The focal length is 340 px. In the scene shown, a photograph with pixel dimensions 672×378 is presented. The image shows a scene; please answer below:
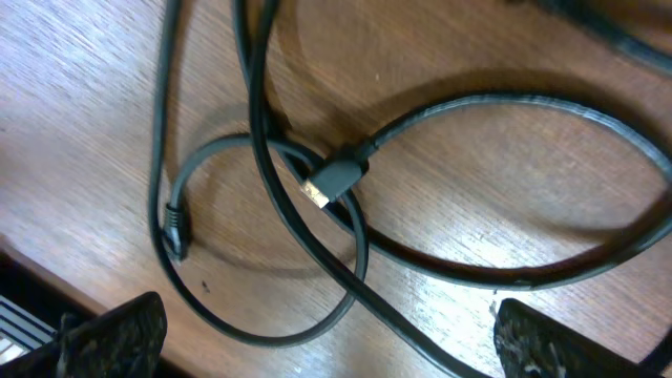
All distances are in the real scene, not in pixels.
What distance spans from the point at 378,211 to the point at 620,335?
0.119 meters

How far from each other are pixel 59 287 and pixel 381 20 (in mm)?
298

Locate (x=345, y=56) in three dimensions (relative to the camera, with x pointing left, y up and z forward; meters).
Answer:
(-0.005, 0.051, 0.131)

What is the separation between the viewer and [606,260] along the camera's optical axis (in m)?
0.135

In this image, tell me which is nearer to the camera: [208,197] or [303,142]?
[303,142]

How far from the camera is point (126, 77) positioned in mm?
162

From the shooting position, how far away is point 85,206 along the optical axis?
0.689ft

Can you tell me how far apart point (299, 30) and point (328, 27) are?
0.45 inches

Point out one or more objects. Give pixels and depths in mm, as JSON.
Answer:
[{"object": "plug", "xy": [334, 182], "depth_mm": 136}]

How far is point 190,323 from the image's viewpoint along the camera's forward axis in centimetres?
23.2

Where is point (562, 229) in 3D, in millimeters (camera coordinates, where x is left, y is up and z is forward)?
(-92, -16, 136)

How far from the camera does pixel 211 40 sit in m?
0.143

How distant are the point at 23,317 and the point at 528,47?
14.83 inches

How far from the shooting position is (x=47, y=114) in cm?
18.7

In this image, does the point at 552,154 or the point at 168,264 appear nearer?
the point at 552,154

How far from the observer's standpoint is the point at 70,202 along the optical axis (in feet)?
0.698

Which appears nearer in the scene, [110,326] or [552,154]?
[110,326]

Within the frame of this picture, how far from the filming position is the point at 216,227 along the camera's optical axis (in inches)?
7.36
